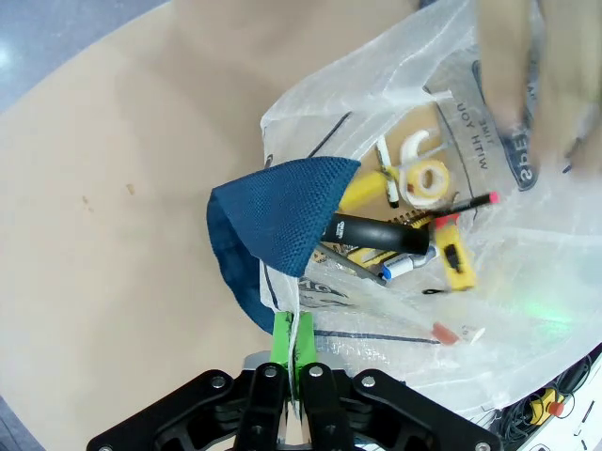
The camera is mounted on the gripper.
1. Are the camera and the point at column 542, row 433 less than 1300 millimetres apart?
Yes
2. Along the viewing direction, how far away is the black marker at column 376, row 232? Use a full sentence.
The depth of the black marker at column 376, row 232 is 338 millimetres.
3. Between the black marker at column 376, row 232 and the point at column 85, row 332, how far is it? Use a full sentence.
The point at column 85, row 332 and the black marker at column 376, row 232 sit about 355 millimetres from each other.
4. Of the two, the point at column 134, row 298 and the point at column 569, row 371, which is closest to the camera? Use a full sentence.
Looking at the point at column 134, row 298 and the point at column 569, row 371, what sits nearer the lens is the point at column 134, row 298.
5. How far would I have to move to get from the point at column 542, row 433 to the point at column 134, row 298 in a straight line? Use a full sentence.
Between the point at column 542, row 433 and the point at column 134, row 298, the distance is 1028 millimetres.
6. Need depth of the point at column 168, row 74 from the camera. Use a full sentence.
The camera sees the point at column 168, row 74 at a depth of 335 millimetres.
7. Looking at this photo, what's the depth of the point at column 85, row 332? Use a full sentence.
Seen from the camera, the point at column 85, row 332 lies at a depth of 338 millimetres.
